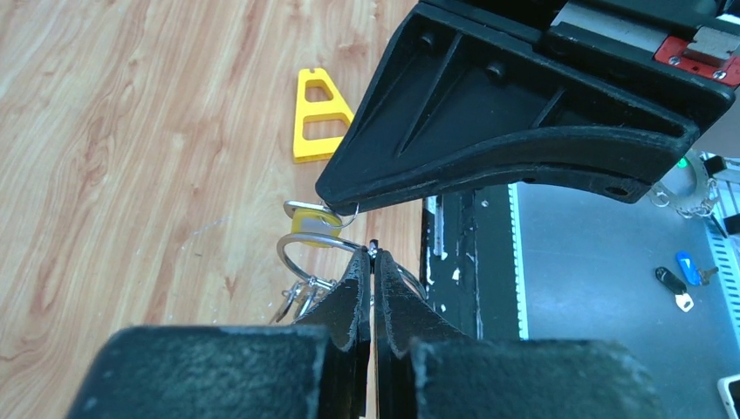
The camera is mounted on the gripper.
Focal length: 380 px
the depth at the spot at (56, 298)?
Approximately 34.2 cm
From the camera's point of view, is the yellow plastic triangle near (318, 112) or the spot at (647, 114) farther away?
The yellow plastic triangle near (318, 112)
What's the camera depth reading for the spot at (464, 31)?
Approximately 12.6 cm
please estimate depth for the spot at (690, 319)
Approximately 51.5 cm
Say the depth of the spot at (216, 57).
Approximately 47.5 cm
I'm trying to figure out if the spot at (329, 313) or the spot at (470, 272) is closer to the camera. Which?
The spot at (329, 313)
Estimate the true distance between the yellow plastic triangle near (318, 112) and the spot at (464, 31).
Approximately 36.4 cm
